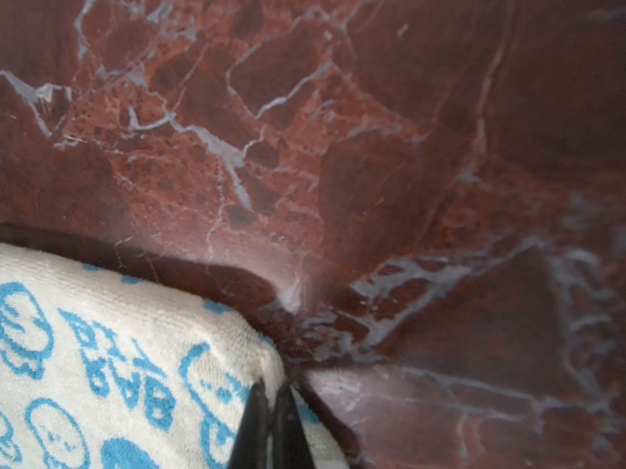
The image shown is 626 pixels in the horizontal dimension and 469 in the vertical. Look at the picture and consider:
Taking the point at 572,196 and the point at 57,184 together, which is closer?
the point at 572,196

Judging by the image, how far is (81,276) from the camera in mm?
109

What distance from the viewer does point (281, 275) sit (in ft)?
0.315

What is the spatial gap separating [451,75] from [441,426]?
0.304ft

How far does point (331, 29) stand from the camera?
2.87 inches

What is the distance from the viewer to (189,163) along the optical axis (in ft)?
0.300

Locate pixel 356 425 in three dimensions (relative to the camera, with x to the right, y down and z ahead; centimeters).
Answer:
(1.4, 6.1, 10.6)

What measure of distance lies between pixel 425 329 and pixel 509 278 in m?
0.024

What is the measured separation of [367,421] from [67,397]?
5.85 inches

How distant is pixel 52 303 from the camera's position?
11.4 cm

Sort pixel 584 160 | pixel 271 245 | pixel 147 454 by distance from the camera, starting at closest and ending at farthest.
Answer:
pixel 584 160, pixel 271 245, pixel 147 454

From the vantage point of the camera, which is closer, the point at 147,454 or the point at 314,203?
the point at 314,203

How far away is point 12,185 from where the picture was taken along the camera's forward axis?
0.113m

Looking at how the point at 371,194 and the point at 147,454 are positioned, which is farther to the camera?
the point at 147,454

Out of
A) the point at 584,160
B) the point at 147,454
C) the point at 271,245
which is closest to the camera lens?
the point at 584,160

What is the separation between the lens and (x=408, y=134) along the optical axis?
0.077 metres

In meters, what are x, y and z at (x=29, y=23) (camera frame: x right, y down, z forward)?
(-0.101, -0.071, 0.089)

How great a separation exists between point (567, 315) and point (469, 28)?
0.066m

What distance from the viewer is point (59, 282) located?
0.110 m

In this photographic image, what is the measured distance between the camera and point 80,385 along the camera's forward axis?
129mm

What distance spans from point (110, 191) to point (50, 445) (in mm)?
162

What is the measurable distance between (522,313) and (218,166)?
0.090 meters

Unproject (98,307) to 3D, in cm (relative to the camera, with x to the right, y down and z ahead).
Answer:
(-8.7, 2.8, 10.7)
